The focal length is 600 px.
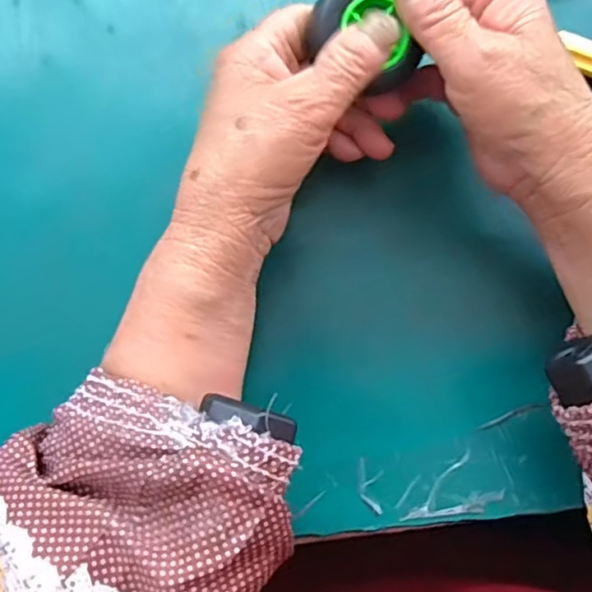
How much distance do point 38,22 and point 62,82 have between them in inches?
1.50

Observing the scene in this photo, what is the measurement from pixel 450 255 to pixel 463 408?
0.246ft

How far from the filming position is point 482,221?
0.308 meters

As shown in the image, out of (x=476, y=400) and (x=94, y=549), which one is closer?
(x=94, y=549)

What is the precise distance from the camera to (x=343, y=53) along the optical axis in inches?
8.93

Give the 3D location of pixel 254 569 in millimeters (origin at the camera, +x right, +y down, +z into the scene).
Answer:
(-14, 91, 207)

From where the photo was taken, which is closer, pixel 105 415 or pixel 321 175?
pixel 105 415

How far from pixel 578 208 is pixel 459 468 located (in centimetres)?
12.8

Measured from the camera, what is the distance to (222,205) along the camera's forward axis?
224 millimetres

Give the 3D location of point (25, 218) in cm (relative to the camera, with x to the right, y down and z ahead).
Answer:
(-13.8, -4.0, 29.6)

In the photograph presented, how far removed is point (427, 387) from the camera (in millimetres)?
293

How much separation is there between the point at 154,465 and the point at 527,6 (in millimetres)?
217

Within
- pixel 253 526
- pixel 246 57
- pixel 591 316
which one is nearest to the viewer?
pixel 253 526

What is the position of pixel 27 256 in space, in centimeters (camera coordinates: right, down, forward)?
(-13.5, -2.0, 29.4)

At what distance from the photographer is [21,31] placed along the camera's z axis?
0.306m

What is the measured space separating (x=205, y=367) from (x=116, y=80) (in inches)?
6.68

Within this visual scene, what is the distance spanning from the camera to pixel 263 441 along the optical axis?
199mm

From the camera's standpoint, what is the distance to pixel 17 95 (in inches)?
11.87

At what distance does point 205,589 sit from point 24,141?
0.231m

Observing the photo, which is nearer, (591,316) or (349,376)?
(591,316)

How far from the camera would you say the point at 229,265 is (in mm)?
232

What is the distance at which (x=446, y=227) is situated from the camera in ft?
1.013

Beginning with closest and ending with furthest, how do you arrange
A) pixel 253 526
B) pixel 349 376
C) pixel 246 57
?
pixel 253 526 → pixel 246 57 → pixel 349 376
